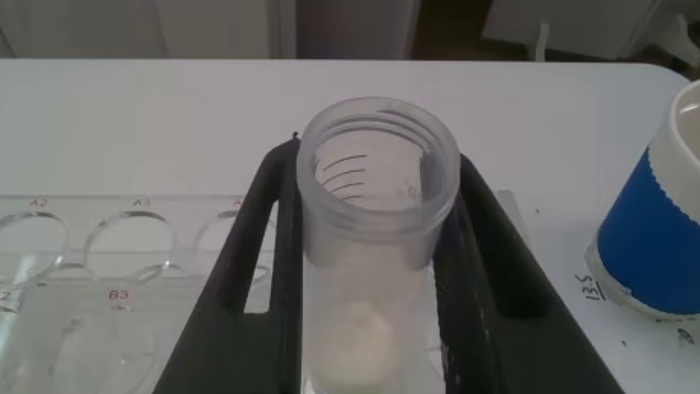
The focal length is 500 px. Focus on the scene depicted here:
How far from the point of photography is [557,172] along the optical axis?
288 mm

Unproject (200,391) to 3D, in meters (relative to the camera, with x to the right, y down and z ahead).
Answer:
(-0.020, 0.026, 0.066)

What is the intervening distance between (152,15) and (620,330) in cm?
116.4

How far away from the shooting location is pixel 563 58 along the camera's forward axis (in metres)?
1.476

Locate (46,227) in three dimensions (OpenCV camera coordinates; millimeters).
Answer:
(-104, 10, 163)

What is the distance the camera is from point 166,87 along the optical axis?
30.4 centimetres

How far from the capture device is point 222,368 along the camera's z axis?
6.9cm

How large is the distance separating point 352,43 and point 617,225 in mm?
963

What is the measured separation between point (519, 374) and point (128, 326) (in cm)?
12.2

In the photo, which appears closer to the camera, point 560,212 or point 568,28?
point 560,212

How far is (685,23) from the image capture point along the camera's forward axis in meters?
1.587

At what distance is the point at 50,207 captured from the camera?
16.6 centimetres

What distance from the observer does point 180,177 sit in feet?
0.866

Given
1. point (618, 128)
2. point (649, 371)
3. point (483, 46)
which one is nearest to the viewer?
point (649, 371)

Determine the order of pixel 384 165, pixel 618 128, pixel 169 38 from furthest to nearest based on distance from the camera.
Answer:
pixel 169 38 > pixel 618 128 > pixel 384 165

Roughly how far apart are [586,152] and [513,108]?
0.166ft

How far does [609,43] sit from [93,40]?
1.378 meters

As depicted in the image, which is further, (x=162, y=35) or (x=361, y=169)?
(x=162, y=35)

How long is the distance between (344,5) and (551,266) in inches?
36.15

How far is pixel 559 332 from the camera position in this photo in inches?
3.02

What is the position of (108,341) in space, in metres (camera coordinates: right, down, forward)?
(-0.073, 0.044, 0.146)

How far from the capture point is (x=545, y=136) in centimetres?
30.5

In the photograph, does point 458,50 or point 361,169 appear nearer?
point 361,169
